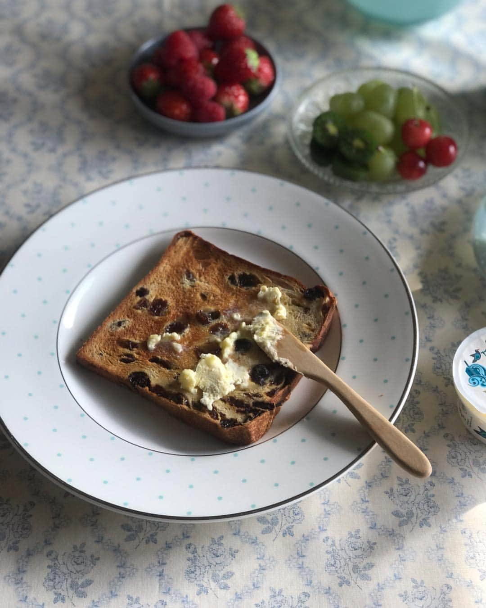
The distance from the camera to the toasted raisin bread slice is 0.573 m.
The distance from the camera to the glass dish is 0.718 m.
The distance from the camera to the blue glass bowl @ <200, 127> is 0.677 m.
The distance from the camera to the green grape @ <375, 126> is 0.648 m.
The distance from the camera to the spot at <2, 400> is 0.540 m.
